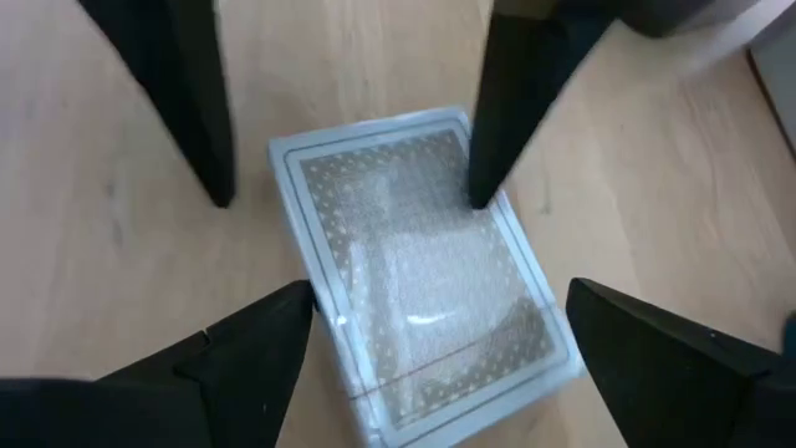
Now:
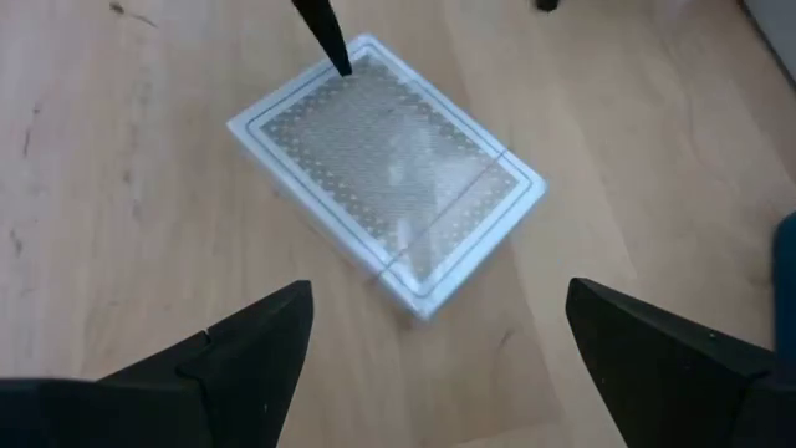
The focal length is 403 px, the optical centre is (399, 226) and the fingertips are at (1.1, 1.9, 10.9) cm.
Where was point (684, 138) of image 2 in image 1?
[708, 217]
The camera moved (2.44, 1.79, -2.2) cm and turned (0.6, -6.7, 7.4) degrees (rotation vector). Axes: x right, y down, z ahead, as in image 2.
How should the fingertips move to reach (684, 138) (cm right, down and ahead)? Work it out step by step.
Match in image 1: (708, 217)
Lens distortion: small
Corrected for the turn = (708, 217) rotated by (-0.6, 6.7, -7.4) degrees = (786, 173)
Shift in x = 786 - 684 = 102 px
Pixels from centre = 786 - 399 = 387 px
Depth = (focal length × move right - pixels from centre × move ahead) / shift = (403 × 2.44 - 387 × (-2.2)) / 102 = (983.32 - (-851.4)) / 102 = 1834.72 / 102 = 18.0 cm
Right of the camera ≈ 12.9 cm
Down from the camera ≈ -4.0 cm
From the fingertips = (right, down, depth) - fingertips = (12.9, -4.0, 18.0) - (1.1, 1.9, 10.9) = (11.8, -5.9, 7.1) cm
If I closed now, would that point be between the fingertips? no
